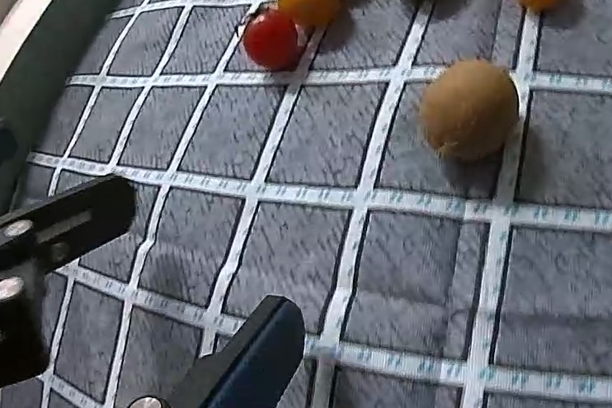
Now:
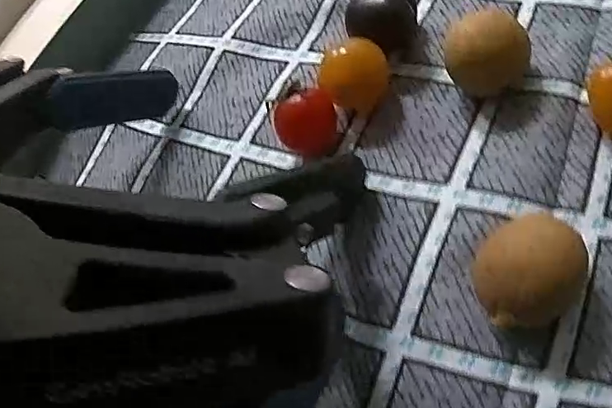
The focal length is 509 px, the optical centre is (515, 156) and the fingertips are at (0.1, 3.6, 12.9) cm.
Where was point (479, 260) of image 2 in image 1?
[425, 105]
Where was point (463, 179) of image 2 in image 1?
[409, 60]
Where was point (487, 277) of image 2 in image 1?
[432, 113]
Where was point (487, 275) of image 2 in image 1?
[432, 111]
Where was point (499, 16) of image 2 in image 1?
out of view
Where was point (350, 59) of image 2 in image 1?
out of view
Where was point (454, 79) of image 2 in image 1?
out of view
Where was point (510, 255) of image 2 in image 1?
[447, 91]
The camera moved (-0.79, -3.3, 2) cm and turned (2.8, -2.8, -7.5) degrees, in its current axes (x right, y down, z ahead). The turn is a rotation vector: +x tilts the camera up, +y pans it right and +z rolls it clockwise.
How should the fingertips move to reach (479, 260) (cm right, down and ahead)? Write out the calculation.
Match in image 1: (425, 105)
Lens distortion: small
Corrected for the turn = (425, 105) rotated by (-2.8, 2.8, 7.5) degrees = (456, 121)
Parallax in y = 121 - 260 = -139 px
Pixels from centre = 121 - 156 = -35 px
Depth = (focal length · move down - pixels from centre · move ahead) / parallax = (509 · (-3.3) - (-35) · 2) / (-139) = (-1679.7 - (-70)) / (-139) = -1609.7 / (-139) = 11.6 cm
Right of the camera = (x - centre x) · depth / focal length = (479 - 515) · 11.6 / 509 = -0.8 cm
Down from the camera = (y - centre y) · depth / focal length = (260 - 156) · 11.6 / 509 = 2.4 cm
Offset = (right, down, depth) - fingertips = (-0.8, 2.4, 11.6) - (0.1, 3.6, 12.9) = (-0.9, -1.2, -1.3) cm
Between the fingers? maybe
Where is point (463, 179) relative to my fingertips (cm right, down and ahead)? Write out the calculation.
Match in image 1: (409, 60)
Lens distortion: small
Corrected for the turn = (409, 60) rotated by (-2.8, 2.8, 7.5) degrees = (447, 75)
Parallax in y = 75 - 179 = -104 px
Pixels from centre = 75 - 156 = -81 px
Depth = (focal length · move down - pixels from centre · move ahead) / parallax = (509 · (-3.3) - (-81) · 2) / (-104) = (-1679.7 - (-162)) / (-104) = -1517.7 / (-104) = 14.6 cm
Right of the camera = (x - centre x) · depth / focal length = (463 - 515) · 14.6 / 509 = -1.5 cm
Down from the camera = (y - centre y) · depth / focal length = (179 - 156) · 14.6 / 509 = 0.7 cm
Offset = (right, down, depth) - fingertips = (-1.5, 0.7, 14.6) - (0.1, 3.6, 12.9) = (-1.6, -2.9, 1.7) cm
Between the fingers? no
